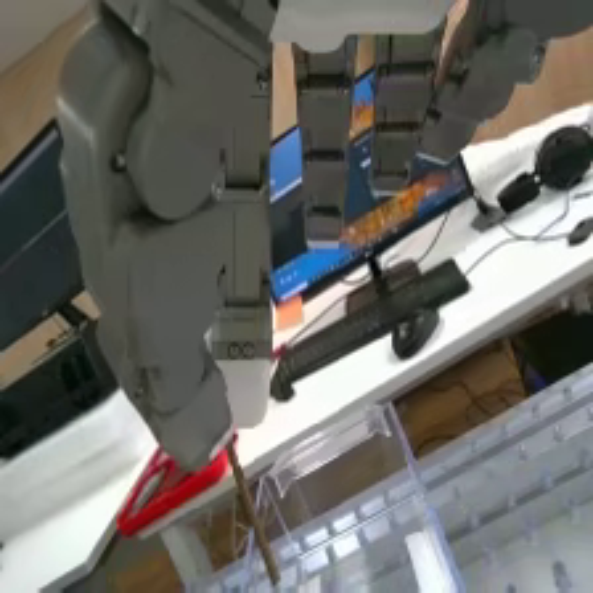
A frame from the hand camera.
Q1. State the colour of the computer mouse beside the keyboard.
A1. Black

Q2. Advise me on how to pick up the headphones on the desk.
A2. Lift them gently by the headband and keep the nearby cables from snagging.

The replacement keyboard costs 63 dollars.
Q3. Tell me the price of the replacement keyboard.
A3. The replacement keyboard costs 63 dollars.

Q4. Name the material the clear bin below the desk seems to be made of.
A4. Transparent plastic

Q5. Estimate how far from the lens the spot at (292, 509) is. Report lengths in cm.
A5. 27.2 cm

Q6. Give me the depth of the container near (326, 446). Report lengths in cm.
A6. 27.2 cm

